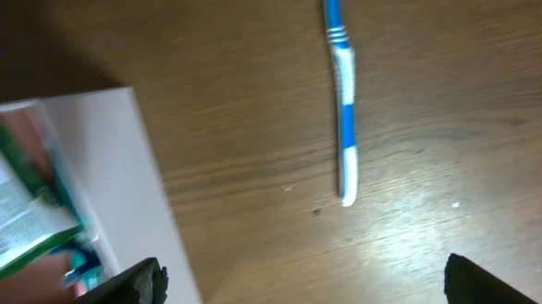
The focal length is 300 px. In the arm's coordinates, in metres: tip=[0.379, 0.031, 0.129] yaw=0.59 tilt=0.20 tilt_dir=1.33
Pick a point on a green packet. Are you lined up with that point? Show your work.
Green packet: at (40, 225)
Where the gripper would land: (267, 158)
Error right in the image: about -0.134 m
Error up in the image: about -0.024 m
Image right, in the arm's axes = (cos(yaw), sin(yaw)) = (cos(0.59), sin(0.59)) = (0.831, 0.556)
Image up, in the arm's axes = (-sin(yaw), cos(yaw)) = (-0.556, 0.831)
Move = error right * image right + error up * image up = -0.134 * (0.831, 0.556) + (-0.024) * (-0.556, 0.831) = (-0.098, -0.094) m
Target = tip + move = (0.379, 0.031) + (-0.098, -0.094) = (0.281, -0.063) m
Distance to move = sqrt((-0.098)^2 + (-0.094)^2) = 0.136 m
Lined up (within 0.02 m)? 0.136 >= 0.02, so no
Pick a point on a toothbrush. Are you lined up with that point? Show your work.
Toothbrush: at (342, 50)
Where the gripper would land: (267, 158)
Error right in the image: about 0.053 m
Error up in the image: about 0.076 m
Image right, in the arm's axes = (cos(yaw), sin(yaw)) = (cos(0.59), sin(0.59)) = (0.831, 0.556)
Image up, in the arm's axes = (-sin(yaw), cos(yaw)) = (-0.556, 0.831)
Move = error right * image right + error up * image up = 0.053 * (0.831, 0.556) + 0.076 * (-0.556, 0.831) = (0.002, 0.093) m
Target = tip + move = (0.379, 0.031) + (0.002, 0.093) = (0.381, 0.124) m
Distance to move = sqrt(0.002^2 + 0.093^2) = 0.093 m
Lined up (within 0.02 m)? 0.093 >= 0.02, so no
